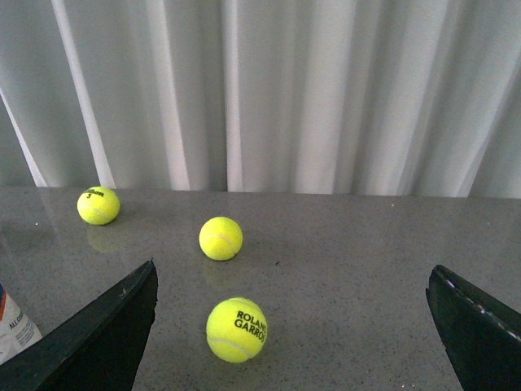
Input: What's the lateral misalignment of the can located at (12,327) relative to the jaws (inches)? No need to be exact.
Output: 10 inches left.
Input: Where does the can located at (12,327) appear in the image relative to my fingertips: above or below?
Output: In the image, the can located at (12,327) is below the fingertips.
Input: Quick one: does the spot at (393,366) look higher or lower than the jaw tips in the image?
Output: The spot at (393,366) is lower in the image.
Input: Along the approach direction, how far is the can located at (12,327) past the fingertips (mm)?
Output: Roughly 129 millimeters ahead of the tips.
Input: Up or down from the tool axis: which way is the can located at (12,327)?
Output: Move down.
